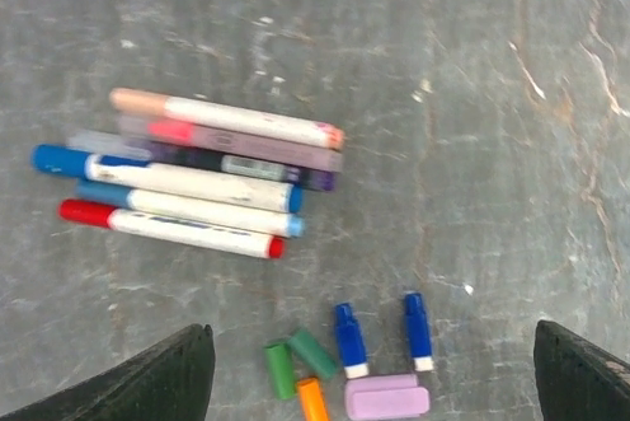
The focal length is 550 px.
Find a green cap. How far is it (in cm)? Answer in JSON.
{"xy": [305, 345], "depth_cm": 30.0}
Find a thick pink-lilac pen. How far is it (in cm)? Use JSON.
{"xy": [170, 131], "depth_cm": 28.6}
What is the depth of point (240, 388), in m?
0.31
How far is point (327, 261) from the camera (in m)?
0.30
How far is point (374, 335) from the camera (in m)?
0.30
